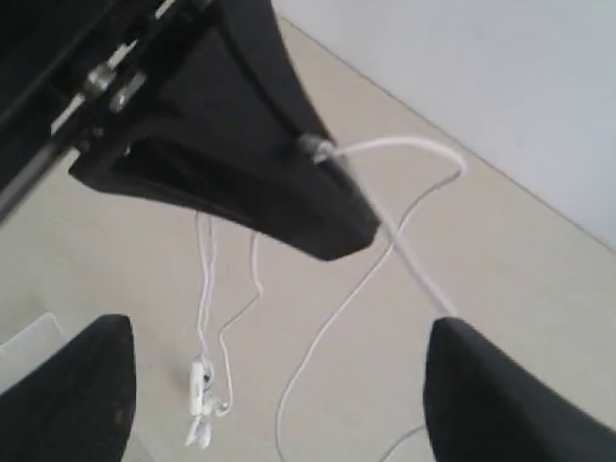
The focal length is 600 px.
Query: Estimate the camera's range to the spot at pixel (34,272). Round it.
Result: ~20 in
Query: What's the range from the camera to the spot at pixel (411,23)? Round it.
Result: ~22 in
Query: What's the camera's distance to the spot at pixel (525,260)? Round it.
Result: ~22 in
Query: How far away from the viewer does the spot at pixel (85,230) sit? Round it.
Result: ~21 in
Query: What is the Euclidean distance between the spot at pixel (34,272) and the spot at pixel (85,230)? Round it.
Result: ~2 in
Query: depth of the spot at pixel (589,208)
Round it.
Result: ~22 in
